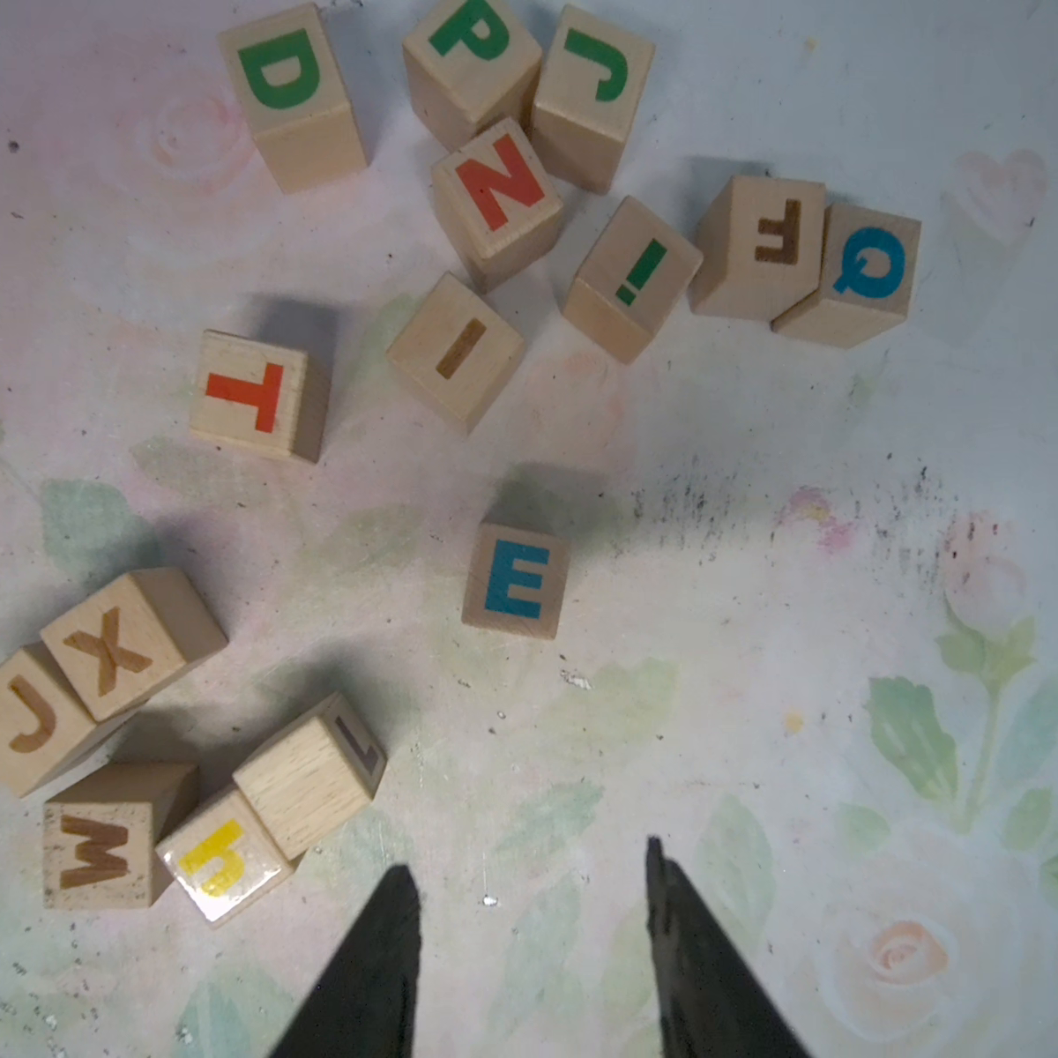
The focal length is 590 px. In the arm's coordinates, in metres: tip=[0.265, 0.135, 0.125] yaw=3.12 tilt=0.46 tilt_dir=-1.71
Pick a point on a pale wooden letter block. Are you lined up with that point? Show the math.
Pale wooden letter block: at (643, 262)
Spot straight below the gripper: (510, 695)
Offset right in the image ≈ 0.037 m
Offset up in the image ≈ 0.129 m
Image right, in the arm's axes = (cos(yaw), sin(yaw)) = (cos(3.12), sin(3.12)) = (-1.000, 0.022)
Image up, in the arm's axes = (-sin(yaw), cos(yaw)) = (-0.022, -1.000)
Move = offset right × image right + offset up × image up = 0.037 × (-1.000, 0.022) + 0.129 × (-0.022, -1.000) = (-0.040, -0.128) m
Target = tip + move = (0.265, 0.135) + (-0.040, -0.128) = (0.225, 0.007) m
Distance to move = √((-0.040)² + (-0.128)²) = 0.134 m
Lined up (within 0.02 m)? 0.134 ≥ 0.02, so no
